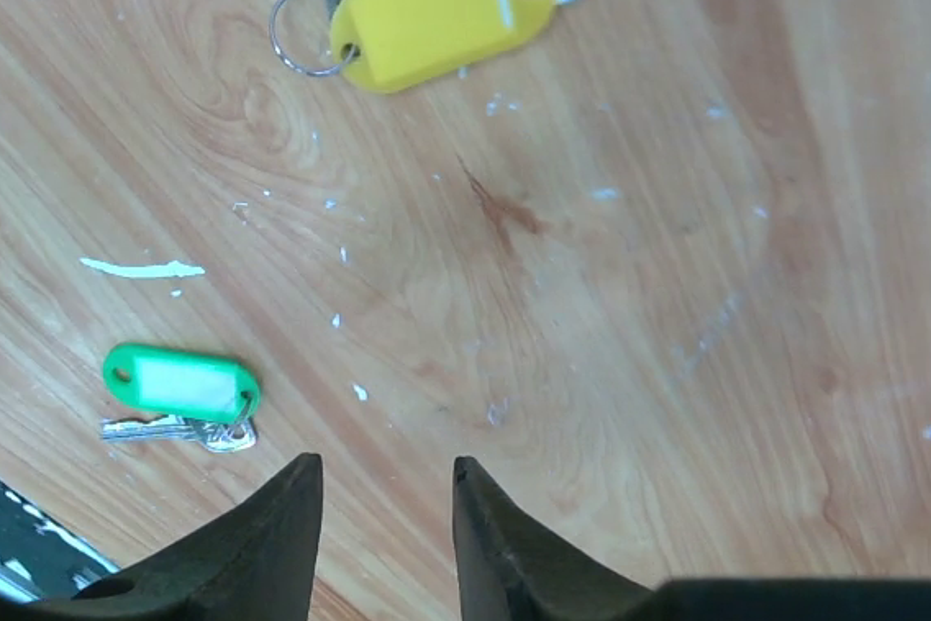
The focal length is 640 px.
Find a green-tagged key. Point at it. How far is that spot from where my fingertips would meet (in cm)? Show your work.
Where the fingertips would meet: at (385, 471), depth ≈ 14.9 cm
Green-tagged key: at (186, 384), depth ≈ 19.5 cm
Forward = object depth - fingertip depth = 19.5 - 14.9 = 4.6 cm
Right of the fingertips ≈ -6.3 cm
Down from the fingertips ≈ -2.1 cm
Total distance = √(forward² + right² + down²) = √(4.6² + (-6.3)² + (-2.1)²) = 8.1 cm
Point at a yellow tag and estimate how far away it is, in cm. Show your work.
Pixel: (408, 40)
Edges: (331, 45), (520, 45)
Size in the image = 520 - 331 = 189 px
True size ≈ 4.1 cm
Distance = focal length × true size / size in the image = 640 × 4.1 / 189 = 13.9 cm
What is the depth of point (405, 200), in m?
0.162
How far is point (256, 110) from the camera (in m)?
0.150
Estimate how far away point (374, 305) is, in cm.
18.0
